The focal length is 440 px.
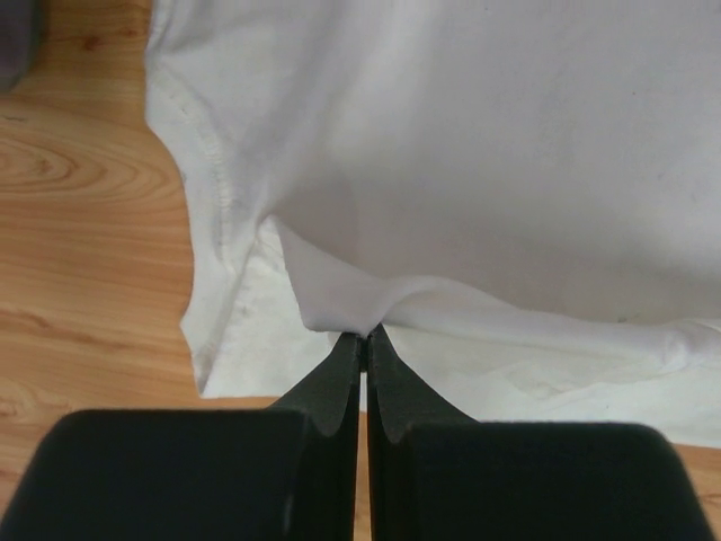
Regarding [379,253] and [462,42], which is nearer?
[462,42]

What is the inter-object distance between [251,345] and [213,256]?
0.061 metres

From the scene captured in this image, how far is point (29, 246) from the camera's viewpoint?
10.76 inches

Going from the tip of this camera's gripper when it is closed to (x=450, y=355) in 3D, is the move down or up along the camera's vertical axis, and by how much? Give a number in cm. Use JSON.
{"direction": "down", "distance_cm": 2.9}

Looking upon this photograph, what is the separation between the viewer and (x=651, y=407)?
27.3 cm

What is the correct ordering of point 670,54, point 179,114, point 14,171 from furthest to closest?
point 14,171 > point 179,114 > point 670,54

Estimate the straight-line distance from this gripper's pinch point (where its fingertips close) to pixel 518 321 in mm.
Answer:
110

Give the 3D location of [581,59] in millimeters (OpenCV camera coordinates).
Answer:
(97, -97, 197)

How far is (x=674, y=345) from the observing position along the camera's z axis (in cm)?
23.3

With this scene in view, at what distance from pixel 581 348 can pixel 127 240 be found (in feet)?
0.886

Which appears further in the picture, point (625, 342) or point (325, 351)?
point (325, 351)

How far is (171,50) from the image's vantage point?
0.700 ft

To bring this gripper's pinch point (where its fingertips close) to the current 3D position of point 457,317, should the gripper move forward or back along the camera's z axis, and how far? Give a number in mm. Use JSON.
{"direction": "forward", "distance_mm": 61}

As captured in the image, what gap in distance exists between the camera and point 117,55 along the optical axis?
0.218 meters

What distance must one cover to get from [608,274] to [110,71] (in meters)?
0.284

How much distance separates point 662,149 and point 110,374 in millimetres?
369

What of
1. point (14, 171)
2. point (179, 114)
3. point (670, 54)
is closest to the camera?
point (670, 54)

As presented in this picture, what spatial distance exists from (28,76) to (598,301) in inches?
13.05

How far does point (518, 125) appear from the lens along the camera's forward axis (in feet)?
0.698

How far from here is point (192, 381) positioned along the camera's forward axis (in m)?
0.309

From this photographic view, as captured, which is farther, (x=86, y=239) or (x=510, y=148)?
(x=86, y=239)

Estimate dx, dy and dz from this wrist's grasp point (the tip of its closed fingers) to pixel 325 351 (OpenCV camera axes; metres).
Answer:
(-0.026, 0.029, 0.132)

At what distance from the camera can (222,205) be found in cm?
24.7

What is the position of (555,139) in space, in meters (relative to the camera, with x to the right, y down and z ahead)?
(0.092, -0.066, 0.214)

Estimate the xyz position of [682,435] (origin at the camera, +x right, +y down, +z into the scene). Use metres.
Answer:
(0.204, 0.105, 0.282)

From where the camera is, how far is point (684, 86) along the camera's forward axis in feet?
0.649
